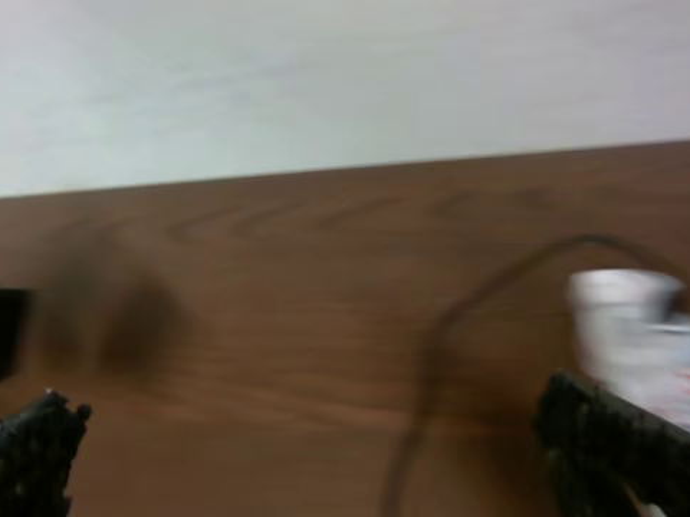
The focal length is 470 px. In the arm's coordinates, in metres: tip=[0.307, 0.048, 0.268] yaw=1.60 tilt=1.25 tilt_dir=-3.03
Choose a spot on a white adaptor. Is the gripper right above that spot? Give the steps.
White adaptor: pixel (656, 356)
Spot straight below the gripper: below the picture
Offset right in the picture ~ 0.191 m
Offset up in the picture ~ 0.131 m
Picture right, in the arm's axes = (cos(yaw), sin(yaw)) = (cos(1.60), sin(1.60)) = (-0.029, 1.000)
Picture up, in the arm's axes = (-sin(yaw), cos(yaw)) = (-1.000, -0.029)
Move = offset right * picture right + offset up * picture up = 0.191 * (-0.029, 1.000) + 0.131 * (-1.000, -0.029) = (-0.137, 0.187) m
Goal = tip + move = (0.307, 0.048) + (-0.137, 0.187) = (0.170, 0.235) m
Length of the move = sqrt((-0.137)**2 + 0.187**2) = 0.232 m
Lined up (within 0.02 m)? 0.232 >= 0.02, so no
